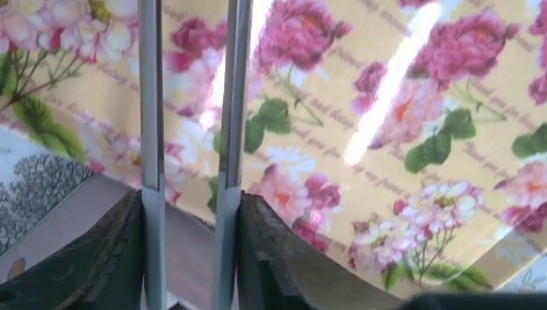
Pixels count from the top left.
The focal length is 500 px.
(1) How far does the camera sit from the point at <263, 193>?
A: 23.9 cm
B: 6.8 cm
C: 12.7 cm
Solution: A
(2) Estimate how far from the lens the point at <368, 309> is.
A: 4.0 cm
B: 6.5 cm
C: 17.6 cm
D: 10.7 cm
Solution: B
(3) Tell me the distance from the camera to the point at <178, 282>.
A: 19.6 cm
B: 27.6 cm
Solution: A
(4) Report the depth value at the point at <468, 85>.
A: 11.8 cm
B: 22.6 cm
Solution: B
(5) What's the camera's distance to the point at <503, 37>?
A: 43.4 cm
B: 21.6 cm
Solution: B
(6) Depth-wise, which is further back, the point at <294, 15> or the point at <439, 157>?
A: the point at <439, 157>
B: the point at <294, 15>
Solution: A
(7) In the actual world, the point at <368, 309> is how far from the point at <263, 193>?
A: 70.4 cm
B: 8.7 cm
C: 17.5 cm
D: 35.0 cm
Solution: C
